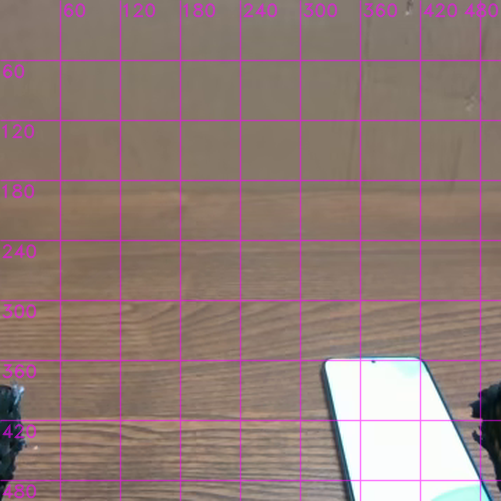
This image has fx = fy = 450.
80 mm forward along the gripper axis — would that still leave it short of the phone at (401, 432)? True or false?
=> true
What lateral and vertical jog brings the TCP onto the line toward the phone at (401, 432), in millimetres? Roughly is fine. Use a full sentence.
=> Along its own axes, the gripper should go toward the phone at (401, 432) by 98 mm right and 149 mm down.
